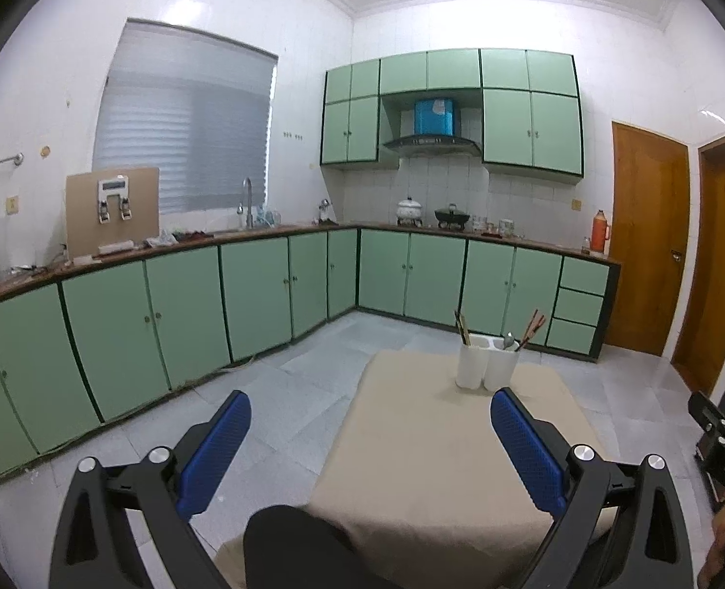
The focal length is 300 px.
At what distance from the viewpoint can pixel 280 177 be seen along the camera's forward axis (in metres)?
2.356

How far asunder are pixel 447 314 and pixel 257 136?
210.4 cm

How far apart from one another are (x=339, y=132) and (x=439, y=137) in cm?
99.6

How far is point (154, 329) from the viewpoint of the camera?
3.833 ft

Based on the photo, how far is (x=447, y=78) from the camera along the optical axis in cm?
188.6

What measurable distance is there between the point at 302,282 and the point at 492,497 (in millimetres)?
1813

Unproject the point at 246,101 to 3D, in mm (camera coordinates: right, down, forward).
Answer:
(-917, -1514, 1856)

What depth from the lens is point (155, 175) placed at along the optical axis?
1209 millimetres

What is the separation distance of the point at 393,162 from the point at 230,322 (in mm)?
2060

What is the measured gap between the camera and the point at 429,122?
2.209 m

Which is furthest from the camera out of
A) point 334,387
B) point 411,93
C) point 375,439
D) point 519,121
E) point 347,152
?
point 347,152

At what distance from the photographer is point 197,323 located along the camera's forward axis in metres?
1.383

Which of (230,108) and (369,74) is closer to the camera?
(230,108)

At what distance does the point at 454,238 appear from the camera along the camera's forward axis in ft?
7.003

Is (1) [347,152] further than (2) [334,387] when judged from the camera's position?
Yes

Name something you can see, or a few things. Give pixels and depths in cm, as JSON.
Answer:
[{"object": "tabletop", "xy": [448, 451], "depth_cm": 49.2}]

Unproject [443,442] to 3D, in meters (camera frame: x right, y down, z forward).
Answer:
(0.158, 0.289, 0.518)

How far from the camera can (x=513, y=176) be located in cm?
222.8
